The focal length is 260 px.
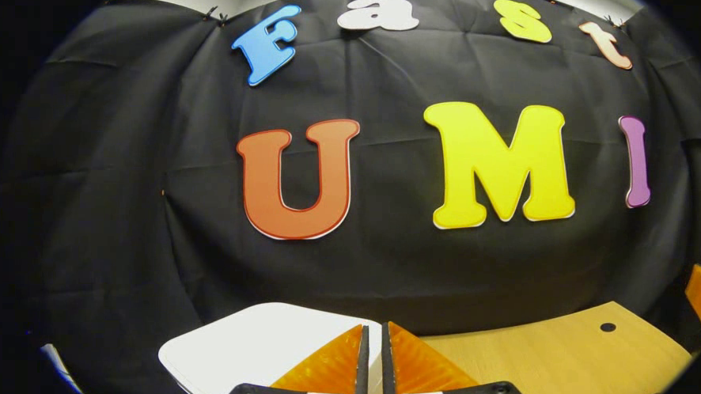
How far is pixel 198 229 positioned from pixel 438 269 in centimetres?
57.9

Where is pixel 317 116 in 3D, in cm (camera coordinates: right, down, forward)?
(-7.0, -18.9, 49.8)

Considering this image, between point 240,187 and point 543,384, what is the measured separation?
2.524 ft

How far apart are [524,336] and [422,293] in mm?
279

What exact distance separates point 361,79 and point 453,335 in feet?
2.123

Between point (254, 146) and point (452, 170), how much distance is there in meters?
0.410

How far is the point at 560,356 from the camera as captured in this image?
274mm

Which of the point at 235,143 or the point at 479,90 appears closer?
the point at 479,90

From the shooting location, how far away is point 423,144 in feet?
1.472

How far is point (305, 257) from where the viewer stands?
49.0 cm

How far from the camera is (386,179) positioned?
0.471 meters

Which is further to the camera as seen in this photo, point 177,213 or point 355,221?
point 177,213

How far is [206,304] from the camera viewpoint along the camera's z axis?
22.28 inches

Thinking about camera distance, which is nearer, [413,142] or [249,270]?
[413,142]

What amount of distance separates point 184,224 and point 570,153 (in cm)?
91.3

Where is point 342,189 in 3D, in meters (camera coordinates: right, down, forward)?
(-0.016, -0.017, 0.481)

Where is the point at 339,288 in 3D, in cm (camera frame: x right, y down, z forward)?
(-2.6, 20.6, 47.4)

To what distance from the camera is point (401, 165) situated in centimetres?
46.3

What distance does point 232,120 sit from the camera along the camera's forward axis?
0.553 meters

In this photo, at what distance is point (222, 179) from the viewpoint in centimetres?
54.2

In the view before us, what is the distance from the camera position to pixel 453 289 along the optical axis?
1.444 feet
